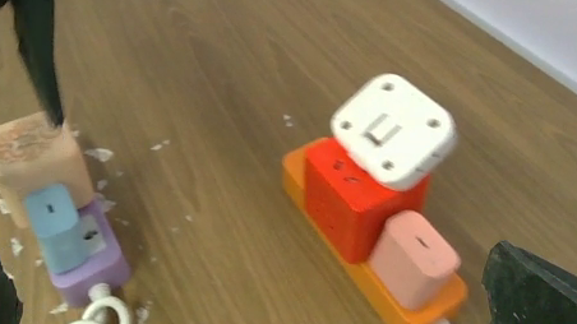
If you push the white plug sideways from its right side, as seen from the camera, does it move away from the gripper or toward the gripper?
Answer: toward the gripper
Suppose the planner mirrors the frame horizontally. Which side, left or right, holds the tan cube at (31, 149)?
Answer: right
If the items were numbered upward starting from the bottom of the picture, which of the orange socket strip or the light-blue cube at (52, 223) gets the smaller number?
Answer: the orange socket strip
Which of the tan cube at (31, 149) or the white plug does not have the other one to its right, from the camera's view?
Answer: the white plug
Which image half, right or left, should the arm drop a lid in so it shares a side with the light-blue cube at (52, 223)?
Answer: left
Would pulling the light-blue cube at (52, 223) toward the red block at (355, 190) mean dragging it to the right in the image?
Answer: yes
